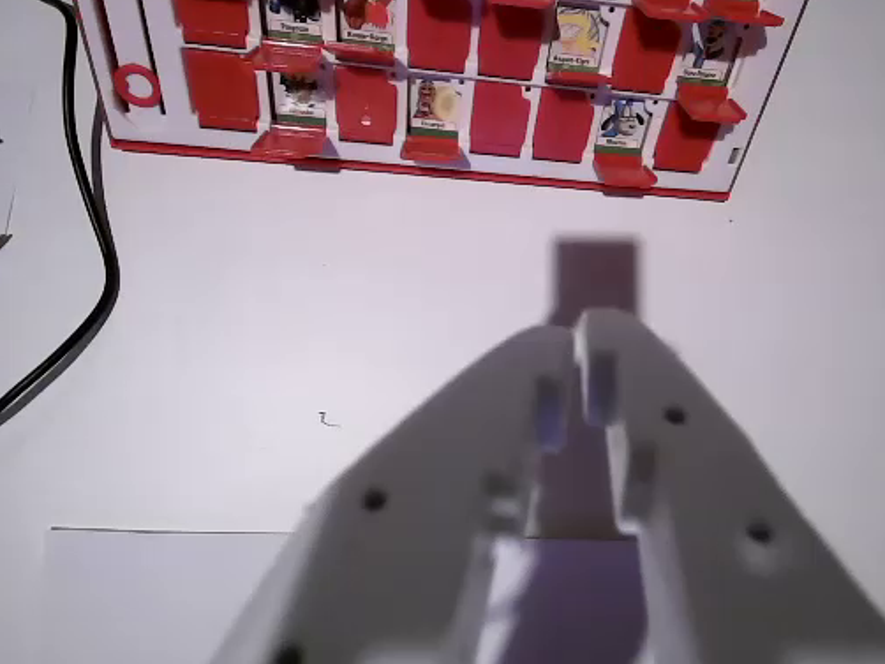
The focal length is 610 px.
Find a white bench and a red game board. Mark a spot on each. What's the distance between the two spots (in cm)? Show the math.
White bench: at (295, 354), depth ≈ 29.4 cm
Red game board: at (453, 2), depth ≈ 26.1 cm
Gap across the image ≈ 17.5 cm
Depth gap = 29.4 - 26.1 = 3.3 cm
Total distance = √(gap across the image² + depth gap²) = √(17.5² + 3.3²) = 17.8 cm
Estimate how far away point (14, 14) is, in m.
0.301
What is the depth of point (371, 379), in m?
0.297
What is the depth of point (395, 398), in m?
0.297
